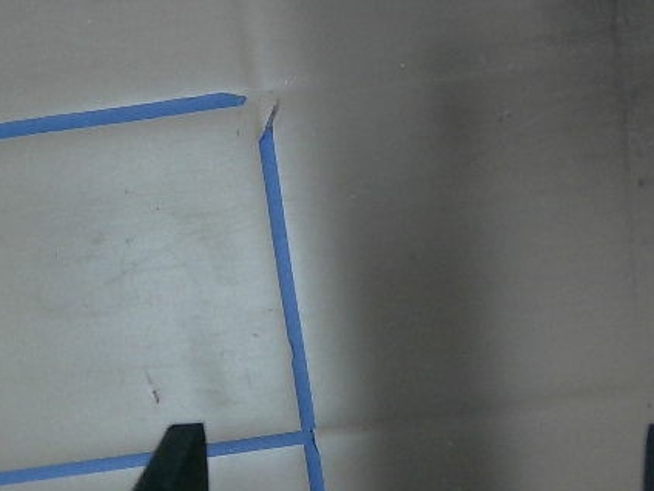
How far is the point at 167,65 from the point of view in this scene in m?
0.458

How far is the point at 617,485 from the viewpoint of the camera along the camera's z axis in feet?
1.687

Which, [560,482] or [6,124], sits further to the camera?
[560,482]

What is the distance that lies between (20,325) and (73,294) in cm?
4.2

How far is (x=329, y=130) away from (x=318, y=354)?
0.498 ft

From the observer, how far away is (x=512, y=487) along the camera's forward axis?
1.689 feet

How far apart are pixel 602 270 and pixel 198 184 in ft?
0.906

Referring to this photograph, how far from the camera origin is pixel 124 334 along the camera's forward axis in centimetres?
49.6

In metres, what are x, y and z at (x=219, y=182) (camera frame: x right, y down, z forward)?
(-0.070, -0.041, 0.473)

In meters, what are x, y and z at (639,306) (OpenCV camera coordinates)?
(0.213, 0.042, 0.486)

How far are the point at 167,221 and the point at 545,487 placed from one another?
322 mm

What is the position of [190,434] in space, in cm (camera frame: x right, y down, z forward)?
(-2.5, 3.5, 13.5)

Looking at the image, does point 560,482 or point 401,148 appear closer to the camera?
point 401,148

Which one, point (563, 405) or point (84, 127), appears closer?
point (84, 127)

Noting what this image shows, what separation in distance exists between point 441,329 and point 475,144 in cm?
12.7

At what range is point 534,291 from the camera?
48.5 cm

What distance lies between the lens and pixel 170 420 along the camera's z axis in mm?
507

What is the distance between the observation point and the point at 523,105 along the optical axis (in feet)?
1.506

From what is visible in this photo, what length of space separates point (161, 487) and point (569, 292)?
1.351 ft

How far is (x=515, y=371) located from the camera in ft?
1.629

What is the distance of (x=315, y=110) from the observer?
46.2 centimetres
